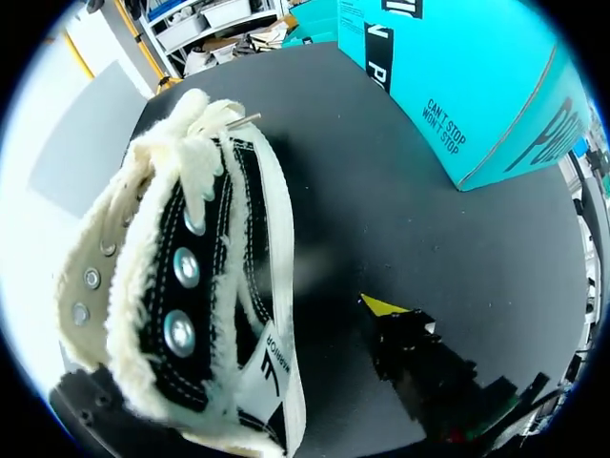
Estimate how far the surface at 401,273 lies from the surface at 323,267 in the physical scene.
~2.0 inches
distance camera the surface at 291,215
About 4.8 inches.
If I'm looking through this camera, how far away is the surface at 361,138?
5.9 inches or so.
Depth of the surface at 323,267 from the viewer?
About 4.8 inches.
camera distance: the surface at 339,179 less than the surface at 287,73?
yes
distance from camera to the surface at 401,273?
I'd estimate 4.5 inches.
